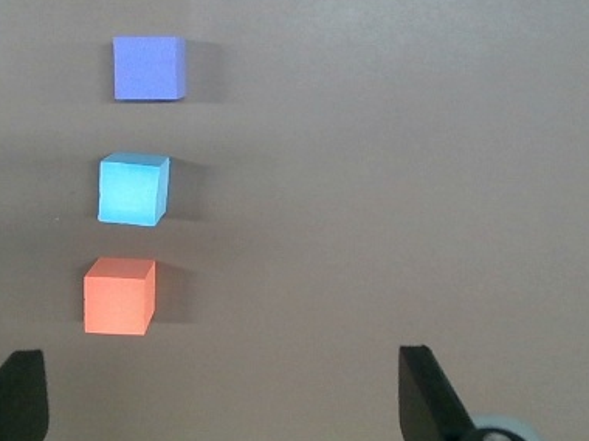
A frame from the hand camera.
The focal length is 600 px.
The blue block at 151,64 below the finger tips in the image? no
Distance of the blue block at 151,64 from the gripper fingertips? about 43.6 centimeters
